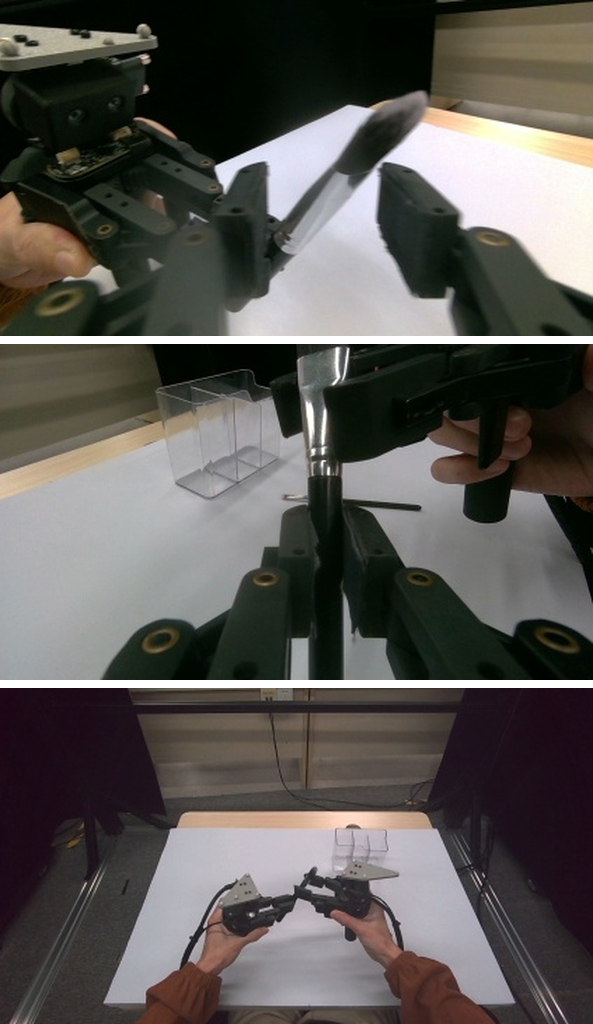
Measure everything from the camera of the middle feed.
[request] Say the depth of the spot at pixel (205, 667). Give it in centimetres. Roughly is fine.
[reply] 6 cm.
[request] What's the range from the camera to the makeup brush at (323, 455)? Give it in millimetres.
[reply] 87 mm.
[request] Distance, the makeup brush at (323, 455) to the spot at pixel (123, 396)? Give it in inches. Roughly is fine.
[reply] 65 in.
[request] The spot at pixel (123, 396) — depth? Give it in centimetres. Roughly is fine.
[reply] 141 cm.
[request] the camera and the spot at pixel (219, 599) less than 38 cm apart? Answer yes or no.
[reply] Yes.
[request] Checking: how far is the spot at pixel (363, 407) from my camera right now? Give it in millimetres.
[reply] 89 mm.
